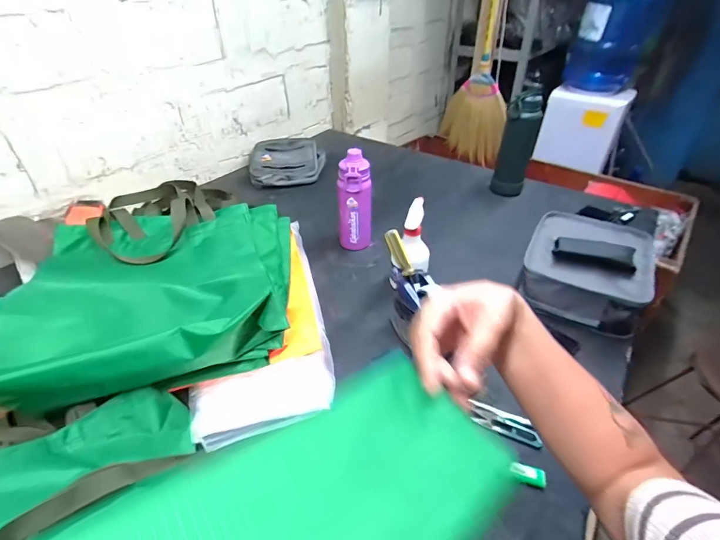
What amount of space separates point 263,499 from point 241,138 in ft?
3.764

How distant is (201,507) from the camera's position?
484 mm

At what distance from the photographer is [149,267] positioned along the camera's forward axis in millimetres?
712

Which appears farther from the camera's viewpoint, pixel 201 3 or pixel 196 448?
pixel 201 3

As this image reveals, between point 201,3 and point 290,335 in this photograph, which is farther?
point 201,3

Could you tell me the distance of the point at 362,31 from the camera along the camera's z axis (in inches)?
55.81

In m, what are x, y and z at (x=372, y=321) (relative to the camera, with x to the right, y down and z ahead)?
(0.025, 0.102, 0.757)

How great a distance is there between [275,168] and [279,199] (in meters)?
0.115

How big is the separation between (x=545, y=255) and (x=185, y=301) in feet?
2.221

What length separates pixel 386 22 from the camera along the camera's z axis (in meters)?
1.534

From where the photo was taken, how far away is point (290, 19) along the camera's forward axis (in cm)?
127.1

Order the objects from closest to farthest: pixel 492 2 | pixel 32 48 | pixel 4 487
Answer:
pixel 4 487 < pixel 32 48 < pixel 492 2

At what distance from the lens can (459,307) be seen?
1.001 ft

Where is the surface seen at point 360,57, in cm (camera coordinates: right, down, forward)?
(0.1, -81.6, 146.0)

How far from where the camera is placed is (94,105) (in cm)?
94.6

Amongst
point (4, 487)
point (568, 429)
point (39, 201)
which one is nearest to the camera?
point (568, 429)

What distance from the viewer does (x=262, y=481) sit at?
0.523m

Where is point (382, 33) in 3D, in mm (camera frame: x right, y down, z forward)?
(89, -961, 1541)

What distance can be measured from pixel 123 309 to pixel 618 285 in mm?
866

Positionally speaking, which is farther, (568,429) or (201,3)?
(201,3)

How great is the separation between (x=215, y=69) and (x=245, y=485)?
113.9 centimetres

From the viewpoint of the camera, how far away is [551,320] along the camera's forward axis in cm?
71.9
